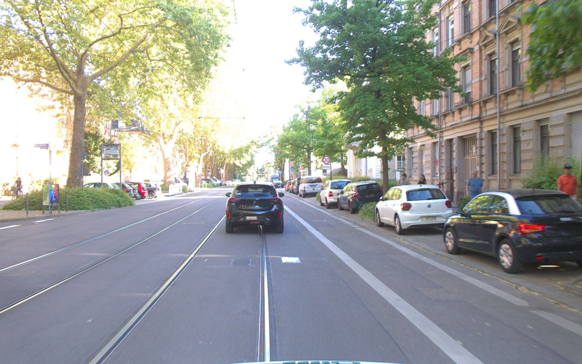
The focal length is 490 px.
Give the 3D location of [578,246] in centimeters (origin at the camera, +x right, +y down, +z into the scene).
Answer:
(476, 108, 825)

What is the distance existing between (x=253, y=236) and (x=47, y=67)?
21.8 meters

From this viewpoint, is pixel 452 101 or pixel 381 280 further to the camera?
pixel 452 101

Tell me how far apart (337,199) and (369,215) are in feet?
26.8

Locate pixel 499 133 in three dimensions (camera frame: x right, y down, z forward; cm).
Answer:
(916, -196, 2197)

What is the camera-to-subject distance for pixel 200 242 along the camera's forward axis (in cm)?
1208

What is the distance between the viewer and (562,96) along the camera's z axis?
17590 millimetres

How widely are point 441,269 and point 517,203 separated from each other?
178cm

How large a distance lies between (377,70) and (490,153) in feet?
27.0

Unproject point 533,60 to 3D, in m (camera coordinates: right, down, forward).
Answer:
(4.35, -2.07, 8.98)

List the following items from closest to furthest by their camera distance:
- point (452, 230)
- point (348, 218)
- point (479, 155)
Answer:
point (452, 230) → point (348, 218) → point (479, 155)

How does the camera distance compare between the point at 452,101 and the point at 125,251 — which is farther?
the point at 452,101

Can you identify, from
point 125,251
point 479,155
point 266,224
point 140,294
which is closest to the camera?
point 140,294

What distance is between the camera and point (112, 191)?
30.9 meters

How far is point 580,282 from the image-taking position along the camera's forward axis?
7.61m

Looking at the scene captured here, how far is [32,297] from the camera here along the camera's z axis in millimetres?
6523

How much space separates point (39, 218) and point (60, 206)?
1.76 meters

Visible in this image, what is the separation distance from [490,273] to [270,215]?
20.8 ft

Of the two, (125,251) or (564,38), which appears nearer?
(564,38)

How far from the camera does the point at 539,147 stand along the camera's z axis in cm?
1956

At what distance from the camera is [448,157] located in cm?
2864

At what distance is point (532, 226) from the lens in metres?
8.45

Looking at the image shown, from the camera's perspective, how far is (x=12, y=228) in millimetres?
16108
